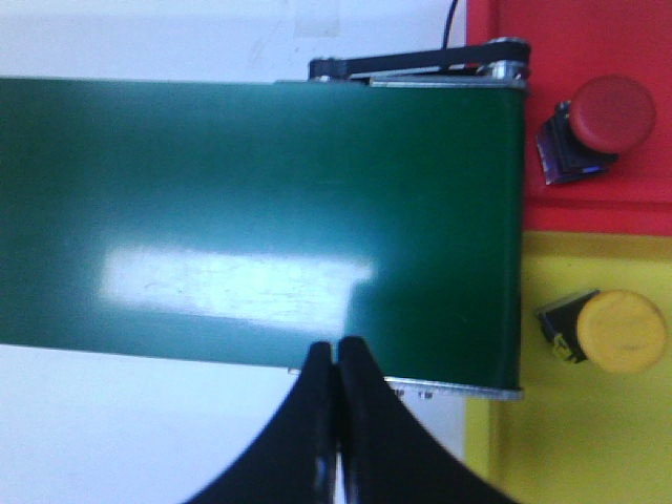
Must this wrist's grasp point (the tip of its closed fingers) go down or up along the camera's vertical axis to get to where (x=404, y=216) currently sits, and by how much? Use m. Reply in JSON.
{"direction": "up", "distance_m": 0.043}

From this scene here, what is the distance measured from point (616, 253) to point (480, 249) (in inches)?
4.22

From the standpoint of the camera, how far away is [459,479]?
0.211 feet

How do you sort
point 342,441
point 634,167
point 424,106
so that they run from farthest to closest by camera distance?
1. point 634,167
2. point 424,106
3. point 342,441

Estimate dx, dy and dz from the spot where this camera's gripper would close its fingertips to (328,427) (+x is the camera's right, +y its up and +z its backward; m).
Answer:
(-0.004, 0.004, 0.038)

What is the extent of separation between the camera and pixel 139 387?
0.33m

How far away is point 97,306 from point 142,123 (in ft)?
0.32

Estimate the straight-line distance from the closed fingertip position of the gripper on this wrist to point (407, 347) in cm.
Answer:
13.9

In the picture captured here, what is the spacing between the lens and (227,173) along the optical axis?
0.881 ft

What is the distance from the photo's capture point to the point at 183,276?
266 mm

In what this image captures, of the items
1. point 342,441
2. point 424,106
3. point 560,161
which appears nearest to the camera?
point 342,441

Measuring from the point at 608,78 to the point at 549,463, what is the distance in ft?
0.70

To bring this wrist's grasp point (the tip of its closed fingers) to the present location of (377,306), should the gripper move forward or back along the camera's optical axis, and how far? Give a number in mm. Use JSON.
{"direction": "forward", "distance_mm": 138}

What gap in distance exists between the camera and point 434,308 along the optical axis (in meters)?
0.25

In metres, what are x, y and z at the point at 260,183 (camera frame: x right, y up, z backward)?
(-0.037, 0.029, -0.266)

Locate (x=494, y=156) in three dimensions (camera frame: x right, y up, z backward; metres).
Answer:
(0.079, 0.041, -0.255)

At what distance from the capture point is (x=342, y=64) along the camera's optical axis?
11.49 inches

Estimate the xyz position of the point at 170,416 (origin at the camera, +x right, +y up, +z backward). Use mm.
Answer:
(-103, -112, -330)

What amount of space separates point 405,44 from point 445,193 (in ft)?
0.43

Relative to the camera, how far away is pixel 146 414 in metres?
0.33

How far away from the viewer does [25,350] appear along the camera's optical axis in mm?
345

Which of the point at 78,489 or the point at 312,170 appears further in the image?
the point at 78,489

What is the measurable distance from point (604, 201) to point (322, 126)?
0.572 ft

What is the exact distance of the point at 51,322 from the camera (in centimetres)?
27.0

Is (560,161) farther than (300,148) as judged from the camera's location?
Yes

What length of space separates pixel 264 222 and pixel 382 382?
0.593 feet

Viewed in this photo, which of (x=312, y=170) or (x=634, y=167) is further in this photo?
(x=634, y=167)
